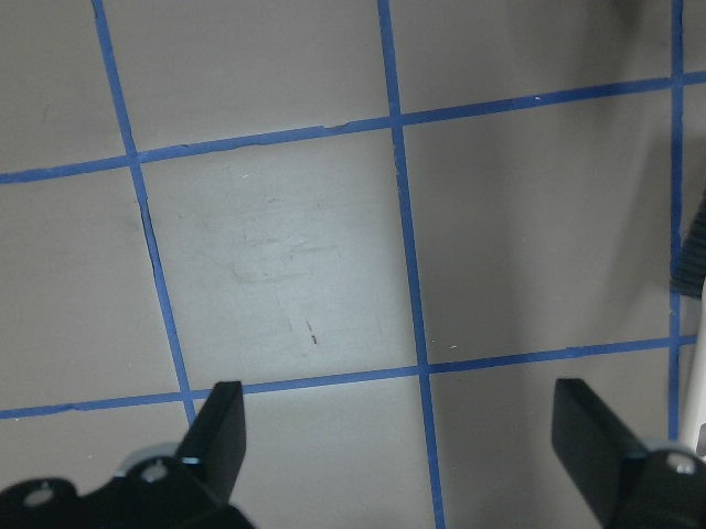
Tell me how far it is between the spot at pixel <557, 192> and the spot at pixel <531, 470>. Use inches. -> 11.2 in
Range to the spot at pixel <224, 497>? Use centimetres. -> 12.1 cm
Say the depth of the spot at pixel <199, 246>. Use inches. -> 19.0 in
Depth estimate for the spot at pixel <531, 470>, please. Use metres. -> 0.527 m
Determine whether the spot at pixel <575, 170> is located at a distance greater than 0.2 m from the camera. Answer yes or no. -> yes
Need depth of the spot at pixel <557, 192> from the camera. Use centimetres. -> 46.1 cm
